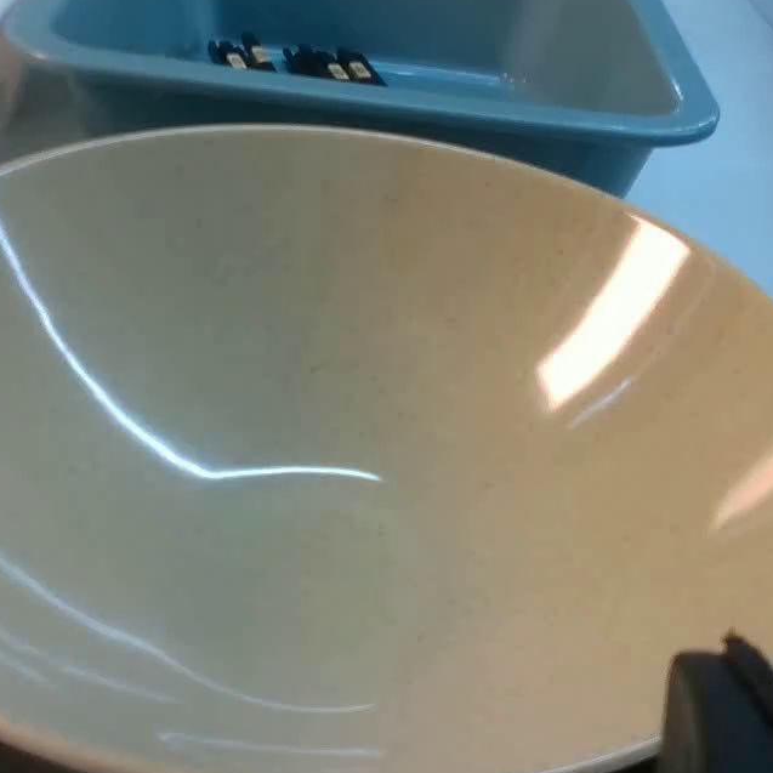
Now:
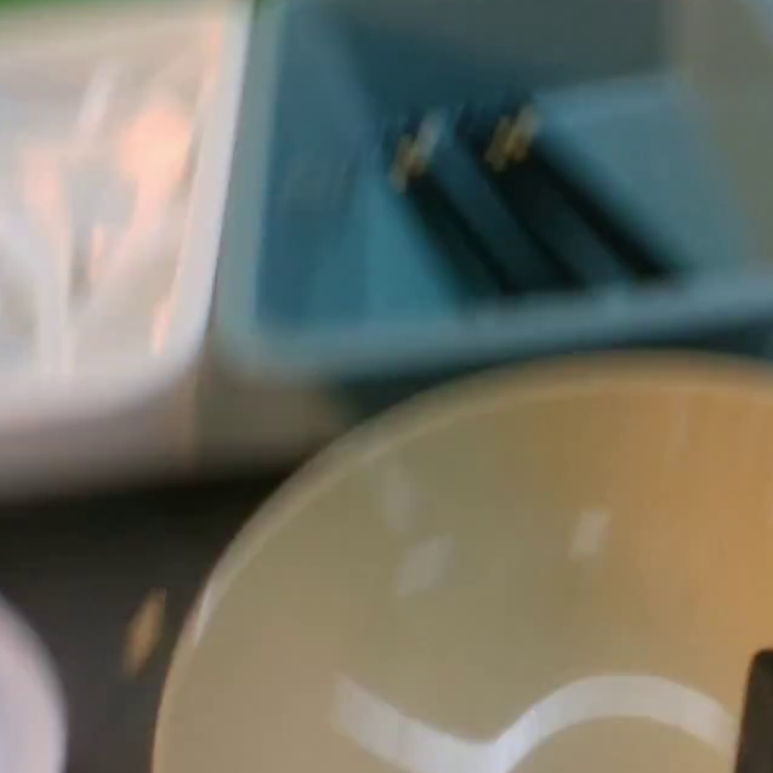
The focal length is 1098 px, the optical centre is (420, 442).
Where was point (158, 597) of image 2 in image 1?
out of view
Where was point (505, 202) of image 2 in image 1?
hidden
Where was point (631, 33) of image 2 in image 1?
[470, 23]
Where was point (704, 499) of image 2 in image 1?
[478, 281]
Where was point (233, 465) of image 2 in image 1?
out of view
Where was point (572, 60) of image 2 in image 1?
[411, 33]
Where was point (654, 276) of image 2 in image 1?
hidden
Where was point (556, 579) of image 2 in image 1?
[313, 339]
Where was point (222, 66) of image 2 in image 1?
out of view
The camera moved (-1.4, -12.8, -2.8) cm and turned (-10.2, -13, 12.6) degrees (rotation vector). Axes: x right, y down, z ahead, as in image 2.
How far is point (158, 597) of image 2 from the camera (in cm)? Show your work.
Same point in image 1: out of view, so can't triangulate
Estimated depth ≈ 39.4 cm
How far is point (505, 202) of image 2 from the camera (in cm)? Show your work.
Same point in image 1: hidden, so can't triangulate
Estimated depth ≈ 49.7 cm
